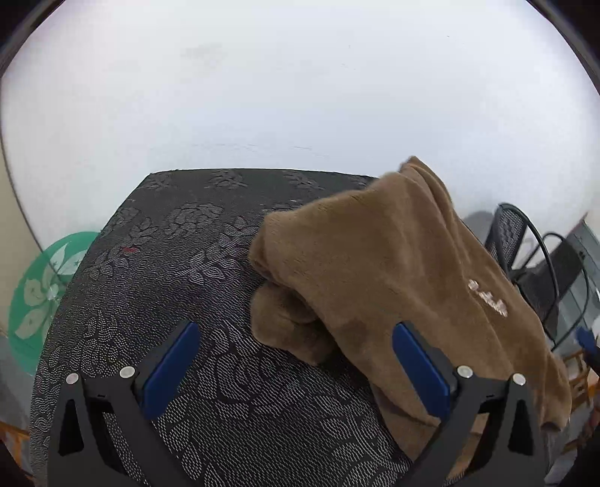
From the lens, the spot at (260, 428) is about 6 inches away.
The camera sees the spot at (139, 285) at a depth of 9 inches.
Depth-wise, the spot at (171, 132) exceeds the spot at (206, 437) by 13 inches.
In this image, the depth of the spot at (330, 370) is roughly 7 inches.
